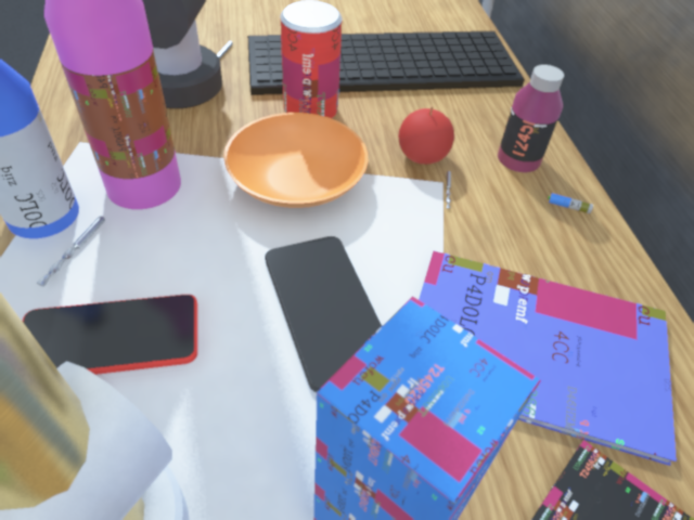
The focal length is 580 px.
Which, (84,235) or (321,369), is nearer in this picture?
(321,369)

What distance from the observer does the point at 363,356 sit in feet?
0.842

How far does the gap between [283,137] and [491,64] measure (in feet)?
1.039

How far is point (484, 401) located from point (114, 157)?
1.387 ft

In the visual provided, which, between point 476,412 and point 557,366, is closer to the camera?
point 476,412

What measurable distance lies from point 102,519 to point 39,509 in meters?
0.032

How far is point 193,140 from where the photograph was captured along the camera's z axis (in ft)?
2.158

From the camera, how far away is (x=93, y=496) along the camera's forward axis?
10.72 inches

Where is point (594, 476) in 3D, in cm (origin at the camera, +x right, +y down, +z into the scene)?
(17.7, 15.4, 41.1)

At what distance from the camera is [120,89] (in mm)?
481

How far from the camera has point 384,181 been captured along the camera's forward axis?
0.627 metres

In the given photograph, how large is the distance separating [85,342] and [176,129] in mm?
300

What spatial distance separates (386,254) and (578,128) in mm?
433

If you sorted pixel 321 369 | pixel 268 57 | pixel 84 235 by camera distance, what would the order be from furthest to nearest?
pixel 268 57
pixel 84 235
pixel 321 369

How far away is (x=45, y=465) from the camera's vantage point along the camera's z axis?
0.248 m

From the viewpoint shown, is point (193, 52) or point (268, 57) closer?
point (193, 52)

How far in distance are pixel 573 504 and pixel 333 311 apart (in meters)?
0.231

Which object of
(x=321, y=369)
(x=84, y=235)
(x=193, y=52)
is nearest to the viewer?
(x=321, y=369)

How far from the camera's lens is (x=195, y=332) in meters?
0.477

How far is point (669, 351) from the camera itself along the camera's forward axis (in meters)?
0.498

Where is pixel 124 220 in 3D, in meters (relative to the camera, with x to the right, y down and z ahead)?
(-0.220, -0.039, 0.568)

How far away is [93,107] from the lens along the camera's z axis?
0.491 metres

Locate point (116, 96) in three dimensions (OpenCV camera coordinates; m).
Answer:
(-0.193, -0.137, 0.484)
